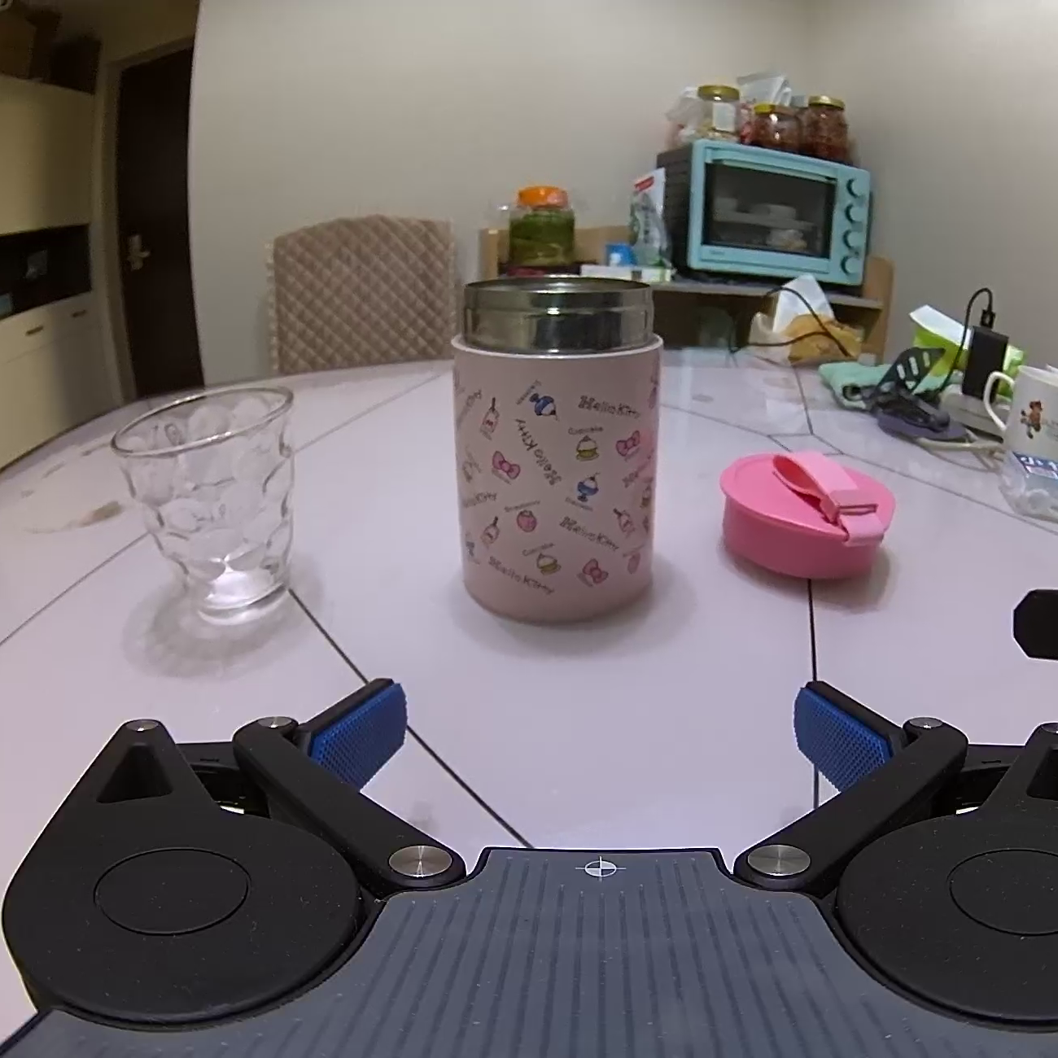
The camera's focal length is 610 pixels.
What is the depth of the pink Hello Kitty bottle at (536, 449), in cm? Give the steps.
Real span ≈ 7.7 cm
Endpoints: (455, 449), (657, 449)
Apparent span = 657 − 455 = 202 px
Depth = focal length × real span ÷ apparent span = 610 × 7.7 ÷ 202 = 23.3 cm
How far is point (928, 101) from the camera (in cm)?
86.1
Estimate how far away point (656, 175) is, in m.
1.12
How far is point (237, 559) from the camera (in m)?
0.22
